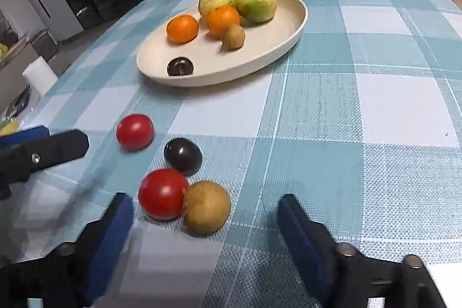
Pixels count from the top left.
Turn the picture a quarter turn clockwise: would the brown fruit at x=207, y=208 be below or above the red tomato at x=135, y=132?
Below
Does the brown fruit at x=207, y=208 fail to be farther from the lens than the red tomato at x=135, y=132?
Yes
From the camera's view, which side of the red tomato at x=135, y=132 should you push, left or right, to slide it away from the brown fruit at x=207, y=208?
Right
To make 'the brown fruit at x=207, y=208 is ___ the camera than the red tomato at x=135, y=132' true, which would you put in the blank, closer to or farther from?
Closer to
